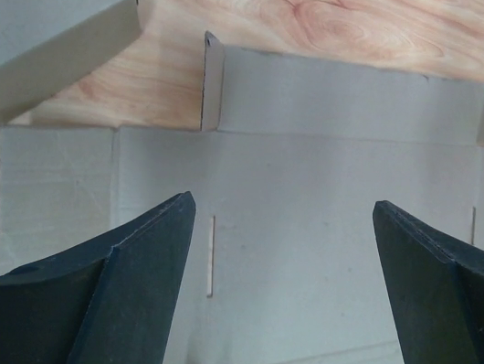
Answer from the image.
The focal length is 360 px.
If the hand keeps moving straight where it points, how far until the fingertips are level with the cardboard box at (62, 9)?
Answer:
Approximately 7.3cm.
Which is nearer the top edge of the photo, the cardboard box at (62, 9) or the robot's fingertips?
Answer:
The cardboard box at (62, 9) is nearer the top of the photo than the robot's fingertips.
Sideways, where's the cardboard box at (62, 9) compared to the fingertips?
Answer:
About 10.3cm left.
